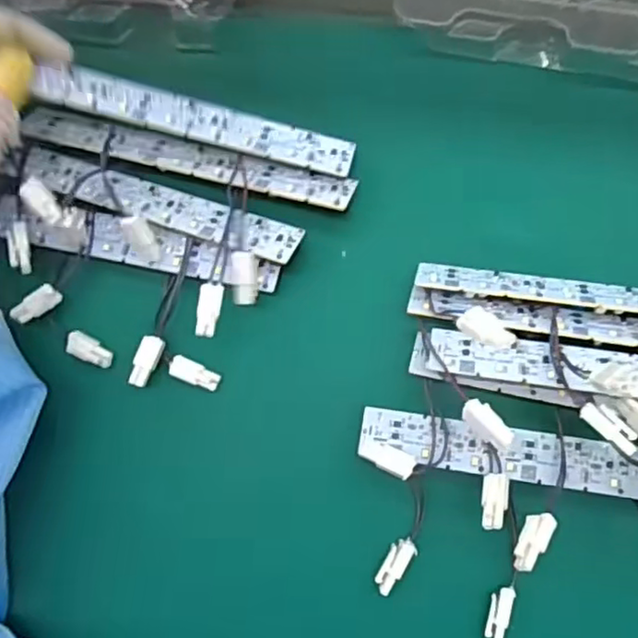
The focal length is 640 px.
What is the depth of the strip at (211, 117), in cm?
33.2
